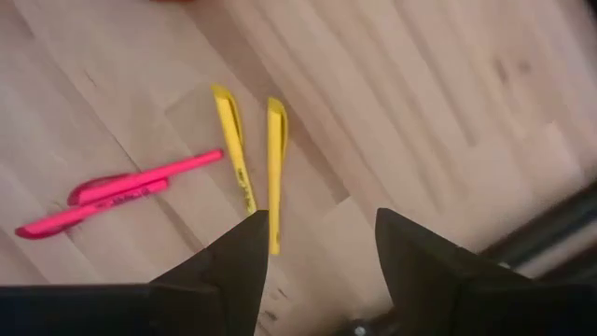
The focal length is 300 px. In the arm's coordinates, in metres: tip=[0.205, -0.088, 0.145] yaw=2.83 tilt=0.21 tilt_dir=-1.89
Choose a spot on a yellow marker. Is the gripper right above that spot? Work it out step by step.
Yellow marker: pixel (276, 112)
Spot straight below the gripper: (308, 165)
Gap right in the image: about -0.026 m
Gap up in the image: about 0.045 m
Image right, in the arm's axes = (cos(yaw), sin(yaw)) = (cos(2.83), sin(2.83)) = (-0.952, 0.307)
Image up, in the arm's axes = (-sin(yaw), cos(yaw)) = (-0.307, -0.952)
Move = gap right * image right + gap up * image up = -0.026 * (-0.952, 0.307) + 0.045 * (-0.307, -0.952) = (0.011, -0.051) m
Target = tip + move = (0.205, -0.088) + (0.011, -0.051) = (0.216, -0.139) m
Distance to move = sqrt(0.011^2 + (-0.051)^2) = 0.052 m
Lined up (within 0.02 m)? 0.052 >= 0.02, so no
